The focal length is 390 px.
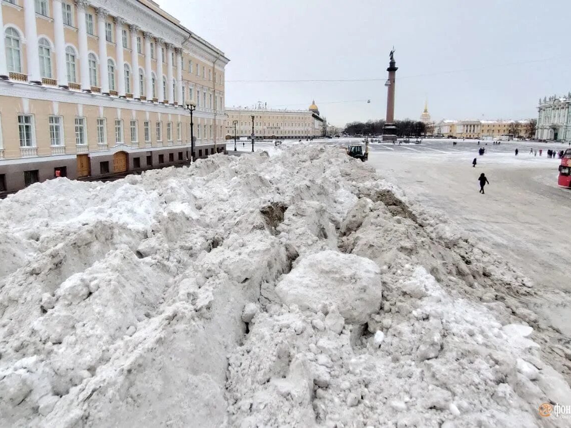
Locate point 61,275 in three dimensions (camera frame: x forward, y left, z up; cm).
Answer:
(527, 296, -82)

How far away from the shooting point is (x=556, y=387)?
13.4 feet

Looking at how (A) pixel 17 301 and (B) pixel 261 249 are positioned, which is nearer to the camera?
(A) pixel 17 301

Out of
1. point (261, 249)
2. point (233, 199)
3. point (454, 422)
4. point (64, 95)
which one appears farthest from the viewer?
point (64, 95)

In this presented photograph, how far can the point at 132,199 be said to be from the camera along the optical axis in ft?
28.5

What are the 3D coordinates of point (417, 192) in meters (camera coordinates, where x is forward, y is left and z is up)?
(20.91, -7.08, 1.16)

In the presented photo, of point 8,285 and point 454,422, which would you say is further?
point 8,285

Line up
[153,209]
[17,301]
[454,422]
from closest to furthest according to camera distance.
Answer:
1. [454,422]
2. [17,301]
3. [153,209]

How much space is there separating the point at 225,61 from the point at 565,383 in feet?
171

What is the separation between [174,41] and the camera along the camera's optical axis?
36.3 m

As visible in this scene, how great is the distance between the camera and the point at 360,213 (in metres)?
9.97

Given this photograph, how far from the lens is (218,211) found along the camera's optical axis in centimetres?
892

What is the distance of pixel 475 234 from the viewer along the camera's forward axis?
12559 mm

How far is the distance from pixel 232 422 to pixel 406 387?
173 cm

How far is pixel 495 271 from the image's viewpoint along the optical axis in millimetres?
9036

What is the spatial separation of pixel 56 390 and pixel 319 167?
17.3m

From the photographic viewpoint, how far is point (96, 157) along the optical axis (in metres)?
25.6

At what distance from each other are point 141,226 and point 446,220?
10601mm

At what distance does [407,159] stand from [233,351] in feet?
138

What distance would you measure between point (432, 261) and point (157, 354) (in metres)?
5.35

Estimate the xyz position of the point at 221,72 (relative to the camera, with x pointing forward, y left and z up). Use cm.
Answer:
(5030, 811, 1807)

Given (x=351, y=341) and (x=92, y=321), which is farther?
(x=351, y=341)

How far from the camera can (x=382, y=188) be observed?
15861 millimetres
